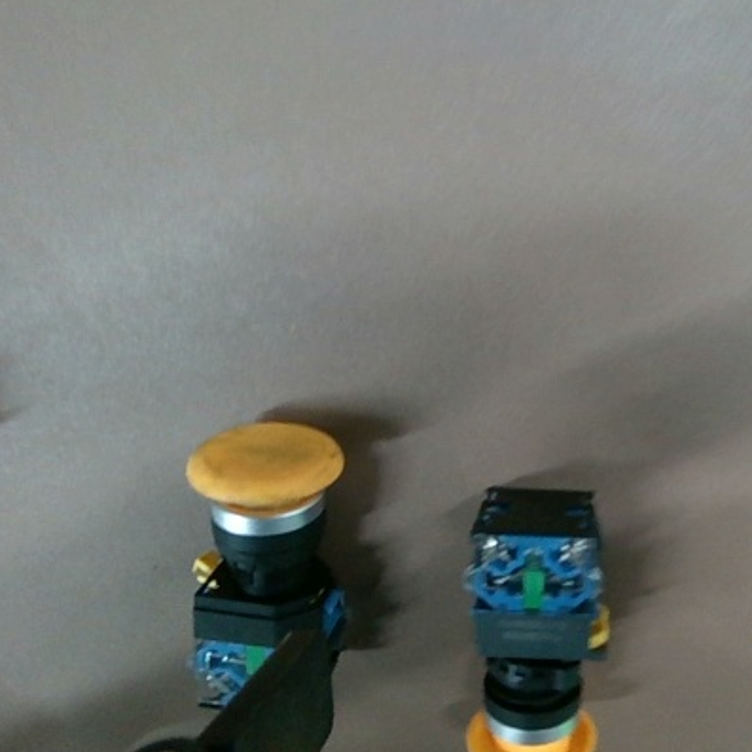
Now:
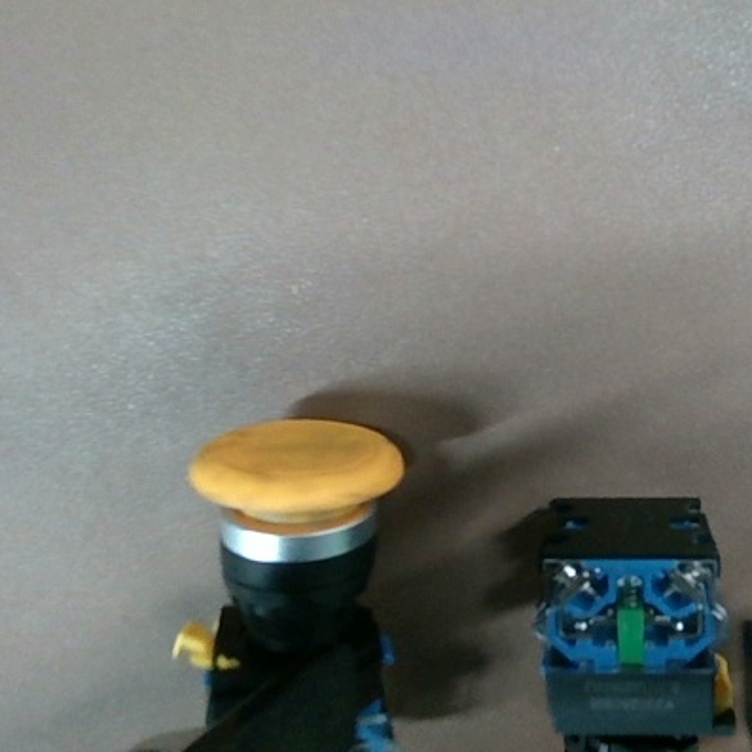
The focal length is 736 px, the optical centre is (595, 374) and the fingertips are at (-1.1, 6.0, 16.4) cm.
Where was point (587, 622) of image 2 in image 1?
[502, 579]
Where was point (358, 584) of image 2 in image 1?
[314, 544]
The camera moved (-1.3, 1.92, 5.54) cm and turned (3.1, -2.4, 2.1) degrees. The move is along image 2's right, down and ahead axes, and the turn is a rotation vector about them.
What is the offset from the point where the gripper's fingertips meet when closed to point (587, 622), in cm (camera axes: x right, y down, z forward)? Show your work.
In image 1: (502, 579)
Lens distortion: small
Corrected for the turn = (502, 579) rotated by (-3.1, 2.4, -2.1) degrees = (540, 624)
Shift in x = 540 - 587 = -47 px
Pixels from centre = 540 - 595 = -55 px
Depth = (focal length * move right - pixels from centre * move ahead) / shift = (736 * (-1.3) - (-55) * 5.54) / (-47) = (-956.8 - (-304.7)) / (-47) = -652.1 / (-47) = 13.9 cm
Right of the camera = (x - centre x) * depth / focal length = (587 - 595) * 13.9 / 736 = -0.2 cm
Down from the camera = (y - centre y) * depth / focal length = (622 - 374) * 13.9 / 736 = 4.7 cm
From the fingertips = (right, down, depth) - fingertips = (-0.2, 4.7, 13.9) - (-1.1, 6.0, 16.4) = (0.9, -1.3, -2.5) cm
Would closing now pinch that exact spot? maybe
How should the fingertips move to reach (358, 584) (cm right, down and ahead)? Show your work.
In image 1: (314, 544)
Lens distortion: small
Corrected for the turn = (314, 544) rotated by (-3.1, 2.4, -2.1) degrees = (352, 593)
Shift in y = 593 - 584 = 9 px, too small to triangulate
Estimated depth ≈ 14.5 cm
Right of the camera = (x - centre x) * depth / focal length = (358 - 595) * 14.5 / 736 = -4.7 cm
Down from the camera = (y - centre y) * depth / focal length = (584 - 374) * 14.5 / 736 = 4.1 cm
From the fingertips = (right, down, depth) - fingertips = (-4.7, 4.1, 14.5) - (-1.1, 6.0, 16.4) = (-3.6, -1.9, -1.9) cm
Would closing now pinch that exact spot? no
